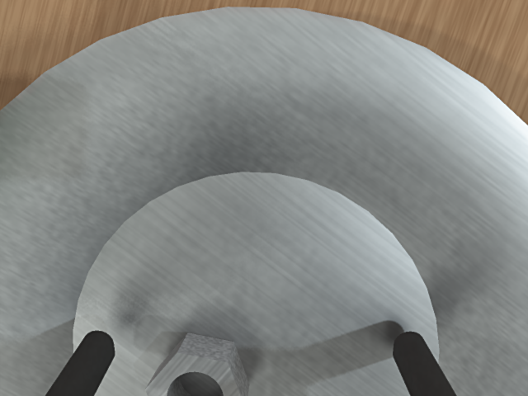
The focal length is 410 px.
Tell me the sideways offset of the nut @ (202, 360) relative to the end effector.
Left 1.4 cm.
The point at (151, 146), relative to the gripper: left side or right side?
Left.
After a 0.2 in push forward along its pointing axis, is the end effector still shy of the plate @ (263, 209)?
Yes.
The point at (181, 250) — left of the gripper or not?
Yes.
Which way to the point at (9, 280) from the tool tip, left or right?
Left.
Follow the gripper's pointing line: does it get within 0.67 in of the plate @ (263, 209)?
No.
